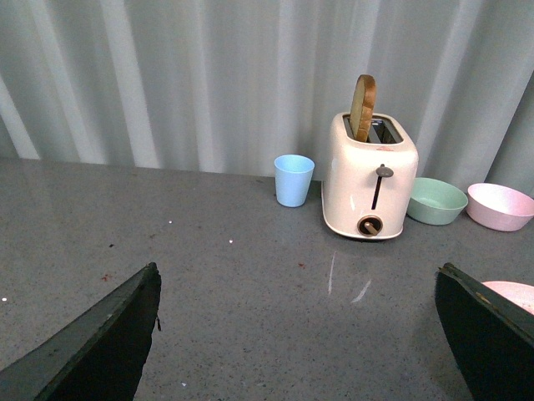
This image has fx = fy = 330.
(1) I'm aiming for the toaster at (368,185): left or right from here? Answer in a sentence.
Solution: In this image, the toaster at (368,185) sits on the gripper's right.
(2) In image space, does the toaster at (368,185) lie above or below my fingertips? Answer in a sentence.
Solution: The toaster at (368,185) appears above the fingertips in the picture.
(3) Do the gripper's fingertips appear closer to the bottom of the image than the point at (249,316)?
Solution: No.
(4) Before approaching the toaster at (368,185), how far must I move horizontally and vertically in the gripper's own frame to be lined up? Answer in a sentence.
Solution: To center the toaster at (368,185) on the tool axis, the gripper moves 5.7 in to the right and 6.2 in down.
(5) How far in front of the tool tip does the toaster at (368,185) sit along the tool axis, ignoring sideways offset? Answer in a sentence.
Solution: The approach-axis offset between the TCP and the toaster at (368,185) is 14.7 in.
